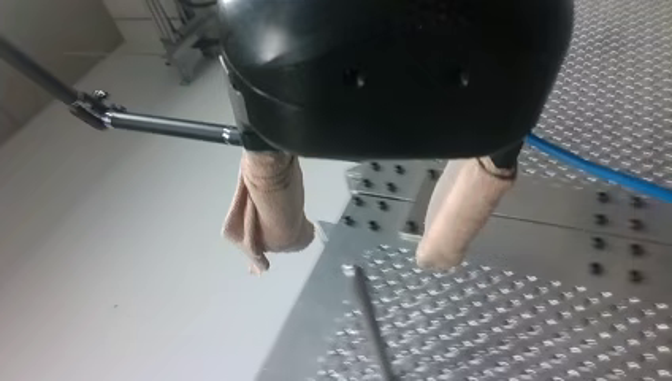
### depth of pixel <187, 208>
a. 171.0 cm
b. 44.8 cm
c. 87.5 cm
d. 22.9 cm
a

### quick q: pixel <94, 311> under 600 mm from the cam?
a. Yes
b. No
b

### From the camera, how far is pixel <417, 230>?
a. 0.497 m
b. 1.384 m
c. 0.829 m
a

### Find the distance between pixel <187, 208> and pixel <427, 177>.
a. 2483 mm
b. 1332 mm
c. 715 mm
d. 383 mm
b

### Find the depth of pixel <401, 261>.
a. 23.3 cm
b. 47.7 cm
b

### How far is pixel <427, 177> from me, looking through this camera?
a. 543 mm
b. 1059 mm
a

